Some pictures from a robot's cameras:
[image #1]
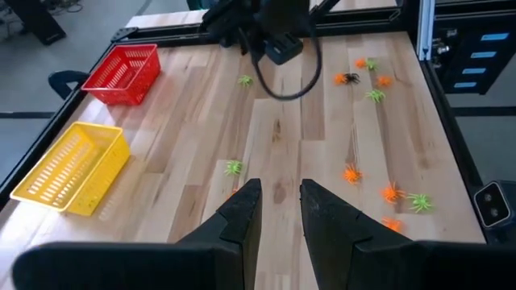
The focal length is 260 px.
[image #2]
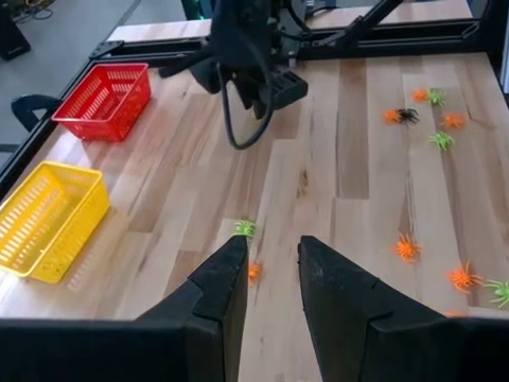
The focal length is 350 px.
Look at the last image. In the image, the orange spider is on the right.
